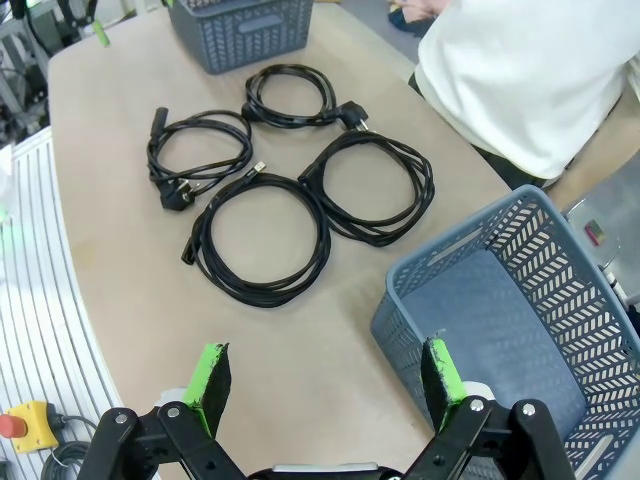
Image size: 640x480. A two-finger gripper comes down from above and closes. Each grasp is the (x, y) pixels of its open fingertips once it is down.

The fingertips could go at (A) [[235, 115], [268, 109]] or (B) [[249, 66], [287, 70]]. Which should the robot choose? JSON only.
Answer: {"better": "A", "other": "finger_hits_object"}

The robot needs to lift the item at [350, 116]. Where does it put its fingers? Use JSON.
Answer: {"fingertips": [[232, 96], [273, 101]]}

